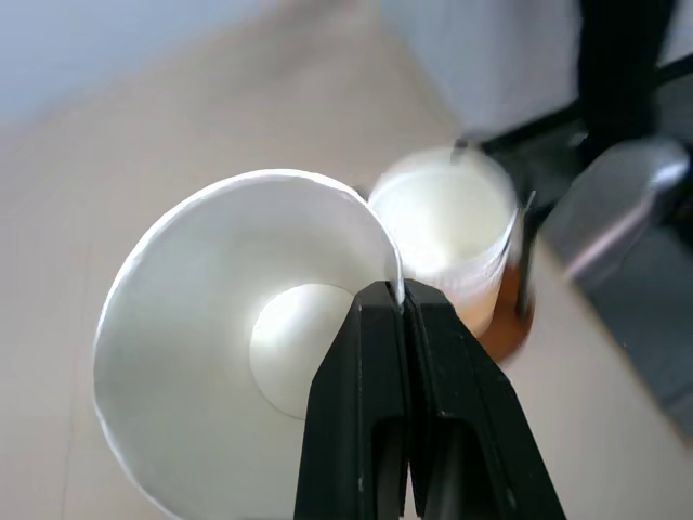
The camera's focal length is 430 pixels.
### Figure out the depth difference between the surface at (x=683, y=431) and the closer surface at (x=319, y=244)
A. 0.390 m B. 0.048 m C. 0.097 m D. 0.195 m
C.

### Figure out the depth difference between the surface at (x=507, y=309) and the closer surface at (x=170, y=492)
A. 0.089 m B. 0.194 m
B.

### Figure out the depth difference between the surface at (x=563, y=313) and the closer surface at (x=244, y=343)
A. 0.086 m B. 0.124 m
B.

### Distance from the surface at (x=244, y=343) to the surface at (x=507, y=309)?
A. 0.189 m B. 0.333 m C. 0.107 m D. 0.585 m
A.

